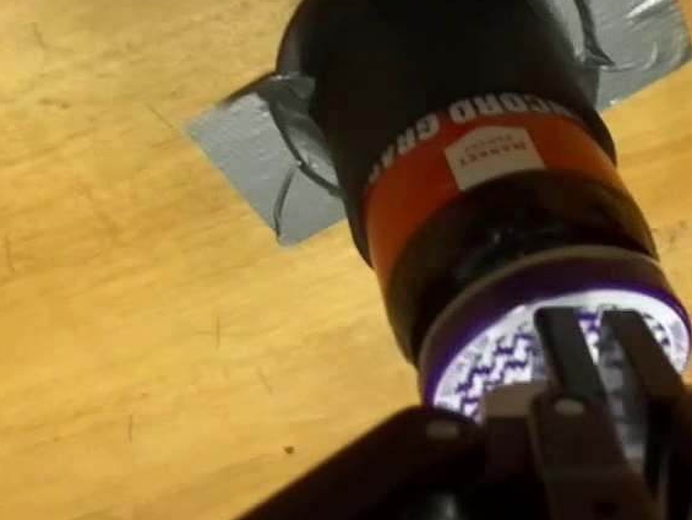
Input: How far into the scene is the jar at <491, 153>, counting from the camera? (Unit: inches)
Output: 8.5 in.
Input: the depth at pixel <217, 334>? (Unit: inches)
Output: 14.9 in.
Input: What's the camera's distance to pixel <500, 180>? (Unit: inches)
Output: 8.2 in.
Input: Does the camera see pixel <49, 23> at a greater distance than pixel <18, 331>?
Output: No.
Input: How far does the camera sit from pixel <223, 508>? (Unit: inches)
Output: 18.4 in.
